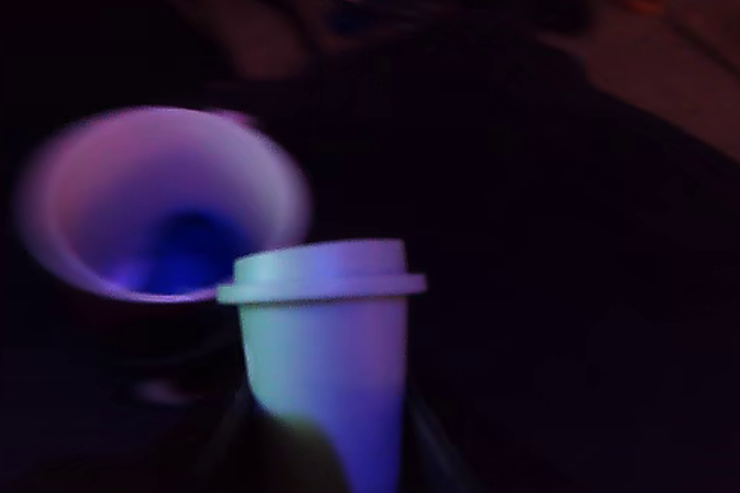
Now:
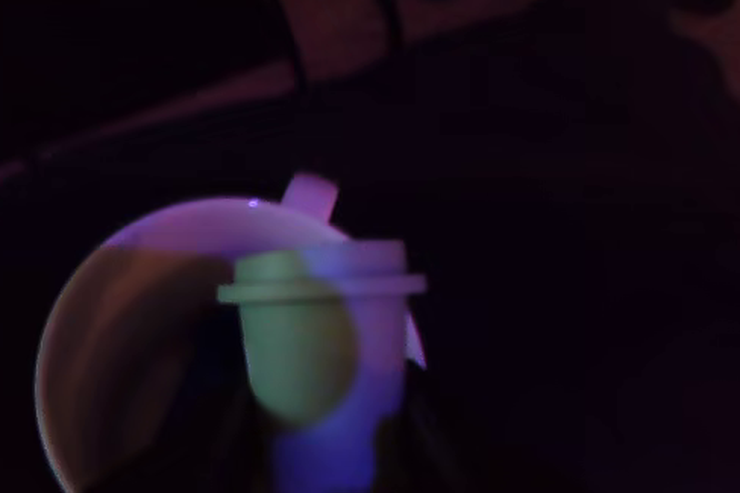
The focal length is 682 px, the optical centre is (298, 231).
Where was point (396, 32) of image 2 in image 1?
[317, 56]
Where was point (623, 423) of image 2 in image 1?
[496, 299]
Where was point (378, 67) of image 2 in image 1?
[299, 74]
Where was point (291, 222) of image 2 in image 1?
[206, 116]
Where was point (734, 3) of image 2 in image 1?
[595, 26]
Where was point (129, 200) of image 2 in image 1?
hidden
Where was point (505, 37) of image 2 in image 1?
[401, 52]
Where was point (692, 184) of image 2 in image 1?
[553, 142]
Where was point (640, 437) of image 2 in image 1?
[509, 307]
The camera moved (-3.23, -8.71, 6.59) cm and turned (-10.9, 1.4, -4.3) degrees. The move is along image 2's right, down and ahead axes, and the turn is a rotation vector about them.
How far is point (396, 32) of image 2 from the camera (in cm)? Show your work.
In image 1: (317, 56)
Lens distortion: small
Without the rotation = (317, 56) rotated by (10.9, -1.4, 4.3) degrees = (320, -89)
Disparity in y = -89 - 32 = -121 px
Pixels from centre = -89 - 231 = -320 px
Depth = (focal length * move down - pixels from centre * move ahead) / disparity = (682 * (-8.71) - (-320) * 6.59) / (-121) = (-5940.22 - (-2108.8)) / (-121) = -3831.42 / (-121) = 31.7 cm
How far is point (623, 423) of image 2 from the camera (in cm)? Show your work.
In image 1: (496, 299)
Lens distortion: small
Without the rotation = (496, 299) rotated by (10.9, -1.4, 4.3) degrees = (477, 183)
Disparity in y = 183 - 423 = -240 px
Pixels from centre = 183 - 231 = -48 px
Depth = (focal length * move down - pixels from centre * move ahead) / disparity = (682 * (-8.71) - (-48) * 6.59) / (-240) = (-5940.22 - (-316.32)) / (-240) = -5623.9 / (-240) = 23.4 cm
